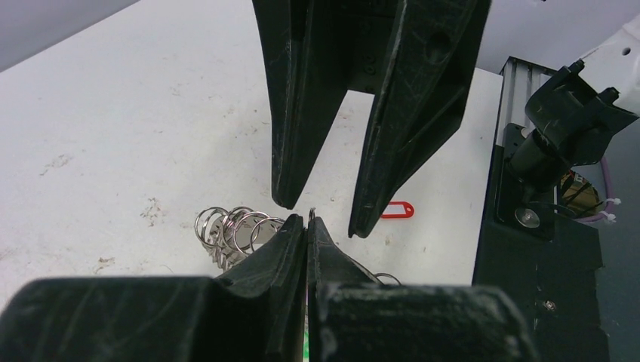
### Depth reading at the point at <38, 205> (mm)? Just the number.
355

### Estimate how far from the lens the point at <421, 314> is. In mm, please. Just the number.
31

### How far away from the viewer does the point at <544, 32> sit (mm)? Just the number.
572

### In three-dimensional space, how far apart are the point at <616, 340> and the point at <187, 99> (mm)? Just the number.
586

### I'm trying to figure out how much farther back the point at <187, 99> is than the point at <616, 340>. Any idea (mm)? Just the number.
156

